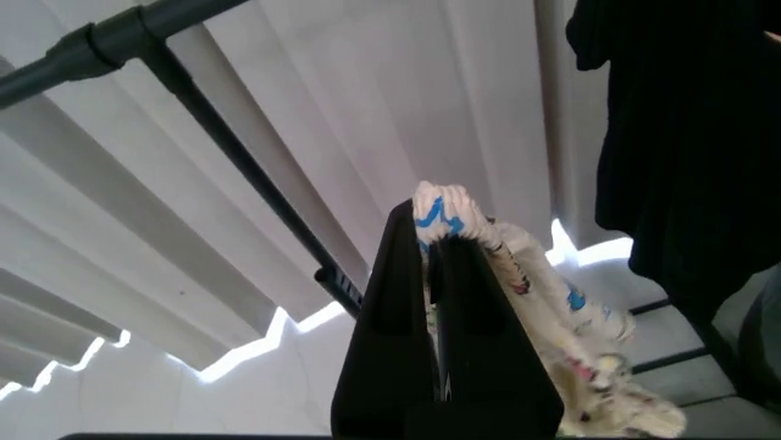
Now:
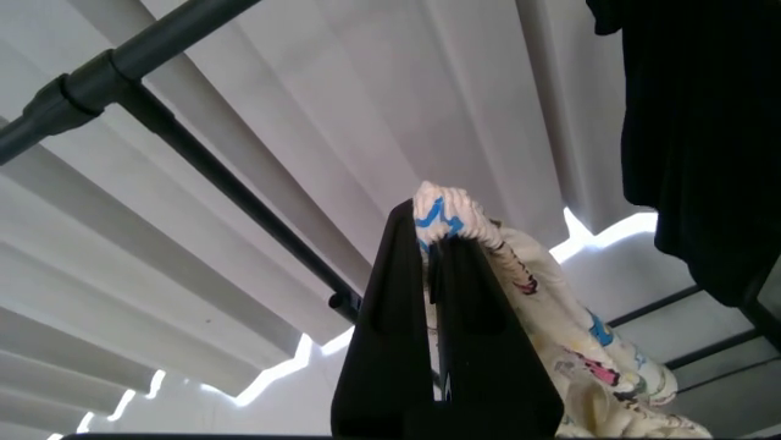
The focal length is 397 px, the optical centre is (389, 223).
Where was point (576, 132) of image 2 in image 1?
[570, 143]
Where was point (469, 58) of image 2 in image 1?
[478, 56]
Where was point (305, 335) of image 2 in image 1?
[281, 309]
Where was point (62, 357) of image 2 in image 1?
[36, 299]
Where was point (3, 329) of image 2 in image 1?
out of view
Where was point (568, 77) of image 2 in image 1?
[570, 89]
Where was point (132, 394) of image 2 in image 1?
[101, 342]
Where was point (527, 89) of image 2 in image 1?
[530, 95]
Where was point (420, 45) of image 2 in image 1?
[433, 38]
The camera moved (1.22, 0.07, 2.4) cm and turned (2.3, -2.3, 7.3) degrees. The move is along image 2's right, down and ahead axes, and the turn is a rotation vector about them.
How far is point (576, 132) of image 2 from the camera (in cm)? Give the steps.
Match in image 1: (570, 143)
Lens distortion: small
Corrected for the turn = (570, 143) rotated by (-2.3, 2.3, -7.3) degrees = (577, 135)
Shift in y = 135 − 132 = 3 px, too small to triangulate
Depth ≈ 97.9 cm
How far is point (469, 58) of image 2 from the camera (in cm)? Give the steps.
Match in image 1: (478, 56)
Lens distortion: small
Corrected for the turn = (478, 56) rotated by (-2.3, 2.3, -7.3) degrees = (472, 62)
Shift in y = 62 − 58 = 4 px, too small to triangulate
Depth ≈ 82.4 cm
